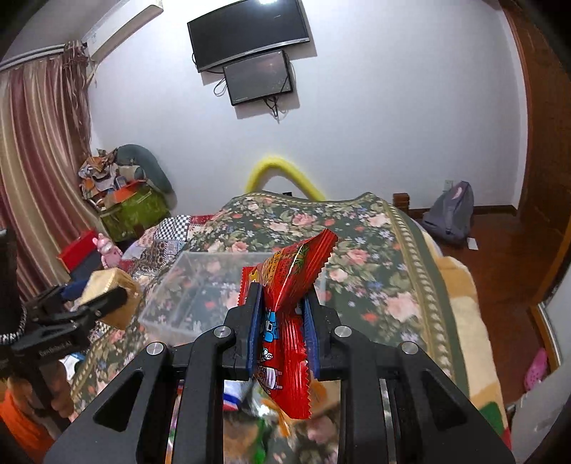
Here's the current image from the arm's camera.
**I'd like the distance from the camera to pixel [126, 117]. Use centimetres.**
134.7

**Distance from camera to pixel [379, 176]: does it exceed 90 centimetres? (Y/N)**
Y.

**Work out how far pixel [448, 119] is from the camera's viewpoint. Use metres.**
0.983

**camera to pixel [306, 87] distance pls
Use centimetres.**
110.9

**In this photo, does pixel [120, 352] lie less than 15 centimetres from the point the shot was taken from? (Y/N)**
N.

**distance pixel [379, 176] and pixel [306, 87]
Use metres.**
0.744

